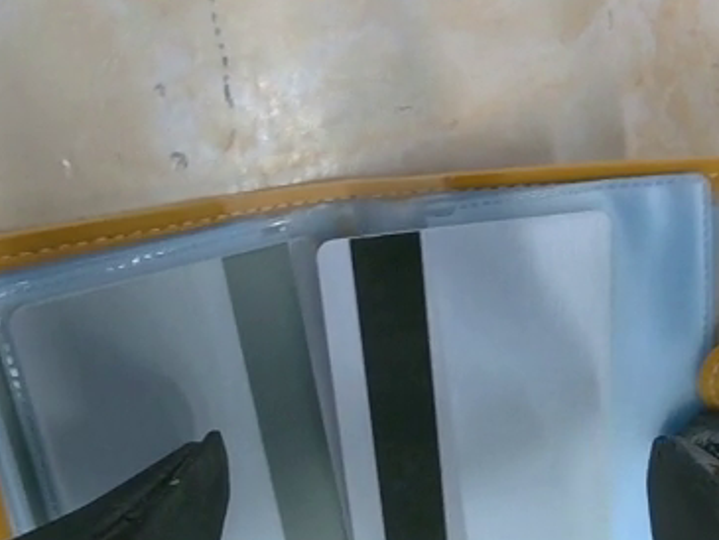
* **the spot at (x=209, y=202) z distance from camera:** 15.9 cm
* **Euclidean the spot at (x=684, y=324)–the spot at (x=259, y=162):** 8.6 cm
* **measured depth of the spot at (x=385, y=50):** 16.8 cm
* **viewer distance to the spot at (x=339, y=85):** 16.6 cm
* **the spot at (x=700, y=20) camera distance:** 19.8 cm
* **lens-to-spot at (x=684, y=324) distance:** 15.9 cm
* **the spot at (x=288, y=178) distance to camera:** 16.4 cm
